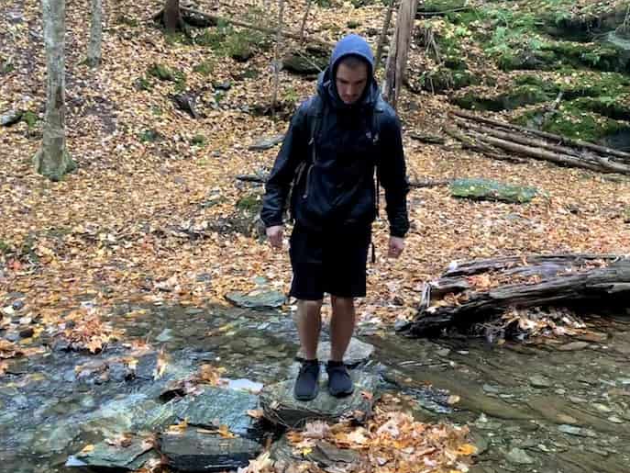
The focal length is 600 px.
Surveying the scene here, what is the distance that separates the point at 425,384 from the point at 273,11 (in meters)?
15.5

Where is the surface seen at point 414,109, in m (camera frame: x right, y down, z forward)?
(2.53, -3.21, 15.38)

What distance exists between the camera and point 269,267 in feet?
24.8

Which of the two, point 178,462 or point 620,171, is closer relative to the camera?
point 178,462

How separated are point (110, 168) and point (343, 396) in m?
8.45

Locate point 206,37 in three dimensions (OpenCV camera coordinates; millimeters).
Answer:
(-2924, -5373, 16158)

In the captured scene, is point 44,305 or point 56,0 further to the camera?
point 56,0

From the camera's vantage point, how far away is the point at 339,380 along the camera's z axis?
4093 mm

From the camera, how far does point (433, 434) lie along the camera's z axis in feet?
12.7

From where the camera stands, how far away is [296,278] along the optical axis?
149 inches

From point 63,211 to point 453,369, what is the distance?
6626 mm

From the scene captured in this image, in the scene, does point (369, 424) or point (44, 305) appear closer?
point (369, 424)

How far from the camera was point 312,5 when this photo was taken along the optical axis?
19.3 metres

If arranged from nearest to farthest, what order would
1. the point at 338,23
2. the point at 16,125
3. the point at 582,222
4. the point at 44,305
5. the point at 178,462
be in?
1. the point at 178,462
2. the point at 44,305
3. the point at 582,222
4. the point at 16,125
5. the point at 338,23

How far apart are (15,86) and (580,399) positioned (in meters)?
12.2

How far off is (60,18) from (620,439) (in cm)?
1006

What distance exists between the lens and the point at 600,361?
5124mm

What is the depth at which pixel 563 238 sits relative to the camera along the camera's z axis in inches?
320

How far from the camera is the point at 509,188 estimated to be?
10463 mm

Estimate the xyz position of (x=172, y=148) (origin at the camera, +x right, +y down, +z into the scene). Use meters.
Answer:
(-2.95, -1.83, 12.41)

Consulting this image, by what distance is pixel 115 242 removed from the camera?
821 cm

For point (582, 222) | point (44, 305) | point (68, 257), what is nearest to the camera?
point (44, 305)

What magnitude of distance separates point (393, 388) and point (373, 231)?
435 cm
